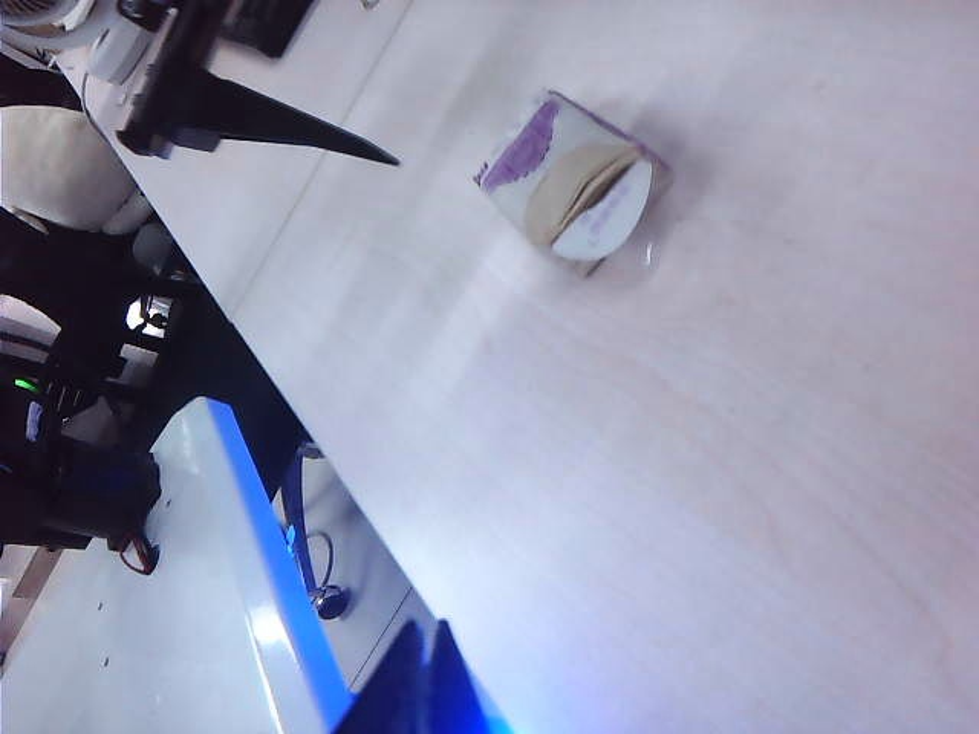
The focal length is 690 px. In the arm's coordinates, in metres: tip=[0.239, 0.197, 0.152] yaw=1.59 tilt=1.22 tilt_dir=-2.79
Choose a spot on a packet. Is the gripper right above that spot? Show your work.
Packet: pixel (575, 184)
Where the gripper would land: (802, 712)
Error right in the picture: about -0.034 m
Error up in the picture: about 0.178 m
Picture right, in the arm's axes = (cos(yaw), sin(yaw)) = (cos(1.59), sin(1.59)) = (-0.019, 1.000)
Picture up, in the arm's axes = (-sin(yaw), cos(yaw)) = (-1.000, -0.019)
Move = error right * picture right + error up * picture up = -0.034 * (-0.019, 1.000) + 0.178 * (-1.000, -0.019) = (-0.177, -0.037) m
Target = tip + move = (0.239, 0.197) + (-0.177, -0.037) = (0.062, 0.160) m
Length of the move = sqrt((-0.177)^2 + (-0.037)^2) = 0.181 m
Lined up (within 0.02 m)? 0.181 >= 0.02, so no
